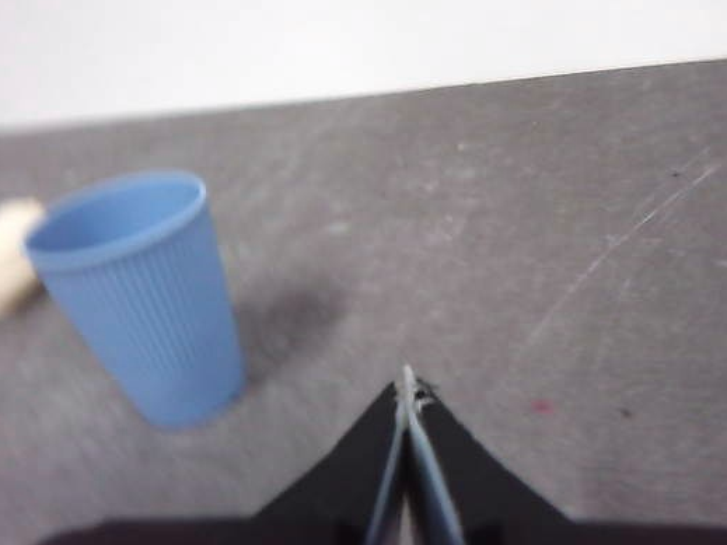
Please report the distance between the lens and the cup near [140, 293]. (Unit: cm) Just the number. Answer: 28
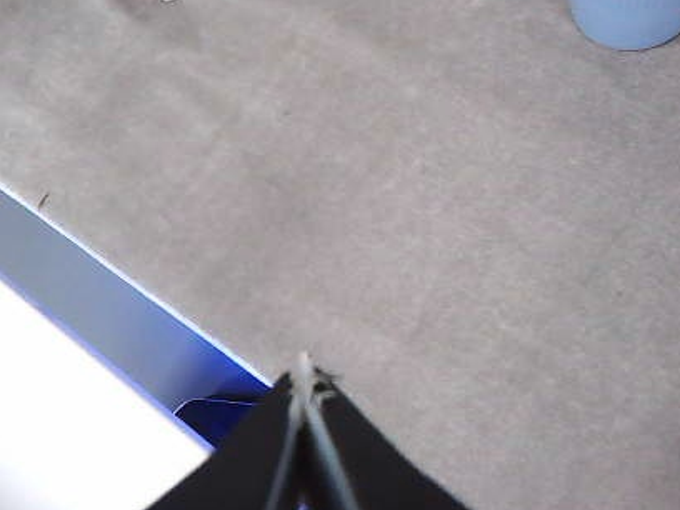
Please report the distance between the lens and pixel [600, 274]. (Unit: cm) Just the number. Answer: 34
